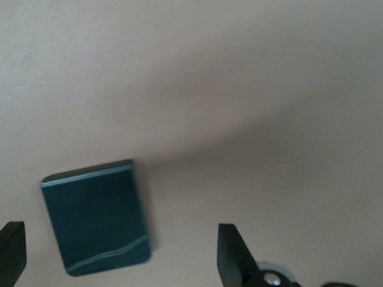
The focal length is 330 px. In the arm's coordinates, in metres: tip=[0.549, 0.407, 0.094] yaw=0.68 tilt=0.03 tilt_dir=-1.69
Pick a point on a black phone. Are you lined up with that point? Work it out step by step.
Black phone: pixel (96, 218)
Going straight down, the gripper lands at: (132, 176)
Error right in the image ≈ -0.028 m
Error up in the image ≈ -0.034 m
Image right, in the arm's axes = (cos(yaw), sin(yaw)) = (cos(0.68), sin(0.68)) = (0.778, 0.629)
Image up, in the arm's axes = (-sin(yaw), cos(yaw)) = (-0.629, 0.778)
Move = error right × image right + error up × image up = -0.028 × (0.778, 0.629) + (-0.034) × (-0.629, 0.778) = (0.000, -0.044) m
Goal = tip + move = (0.549, 0.407) + (0.000, -0.044) = (0.549, 0.363) m
Distance to move = √(0.000² + (-0.044)²) = 0.044 m
Lined up (within 0.02 m)? 0.044 ≥ 0.02, so no
